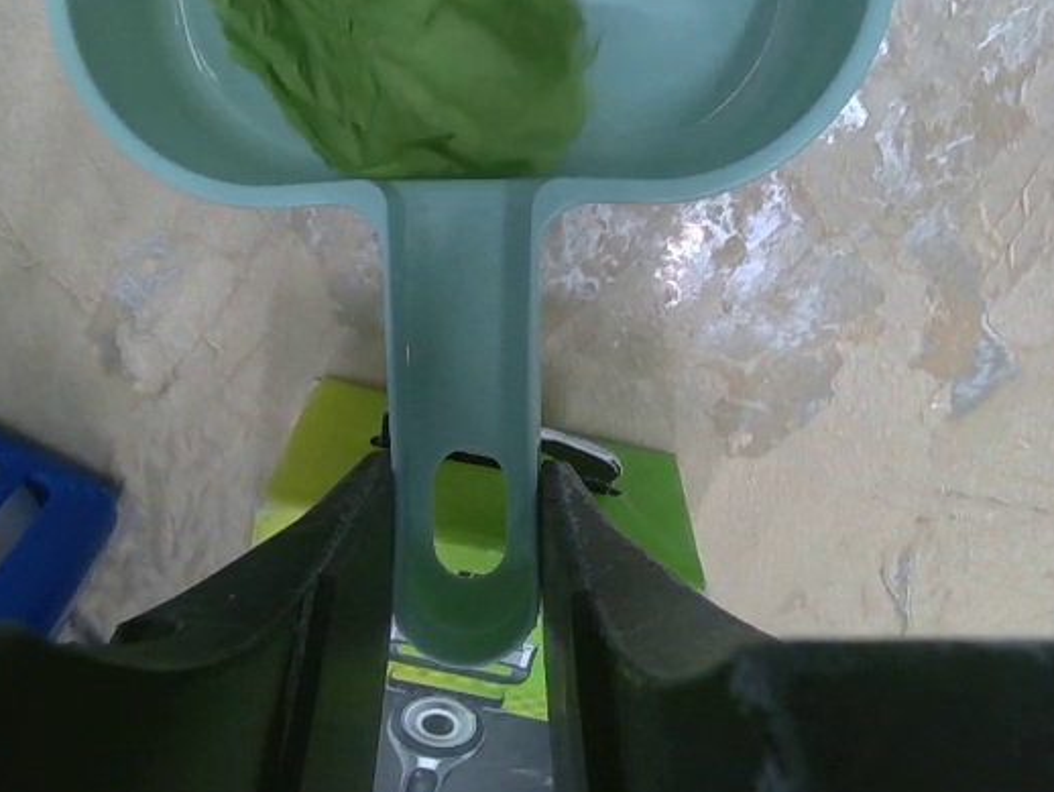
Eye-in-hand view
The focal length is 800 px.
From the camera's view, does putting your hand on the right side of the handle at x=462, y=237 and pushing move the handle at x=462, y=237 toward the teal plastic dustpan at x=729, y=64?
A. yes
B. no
B
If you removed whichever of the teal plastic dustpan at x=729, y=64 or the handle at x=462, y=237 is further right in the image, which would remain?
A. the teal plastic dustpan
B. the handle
B
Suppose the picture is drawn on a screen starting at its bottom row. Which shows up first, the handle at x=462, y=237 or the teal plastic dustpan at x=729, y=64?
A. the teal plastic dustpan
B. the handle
B
